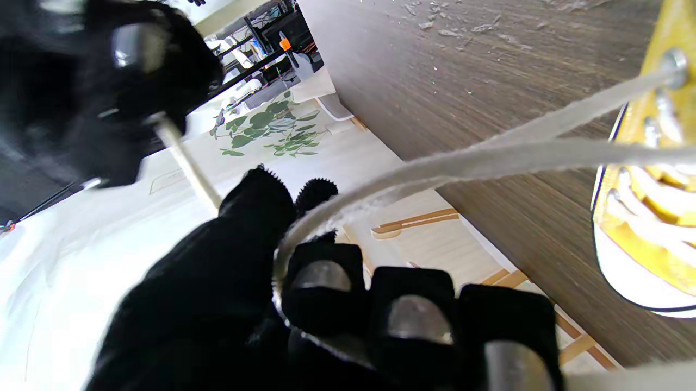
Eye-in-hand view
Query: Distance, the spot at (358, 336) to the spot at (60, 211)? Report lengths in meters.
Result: Looks like 1.100 m.
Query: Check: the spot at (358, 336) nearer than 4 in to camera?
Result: Yep.
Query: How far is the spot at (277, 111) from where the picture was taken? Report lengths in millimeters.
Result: 845 mm.
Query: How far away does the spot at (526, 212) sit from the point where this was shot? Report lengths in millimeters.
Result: Close to 303 mm.
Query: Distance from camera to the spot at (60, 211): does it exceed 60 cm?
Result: Yep.
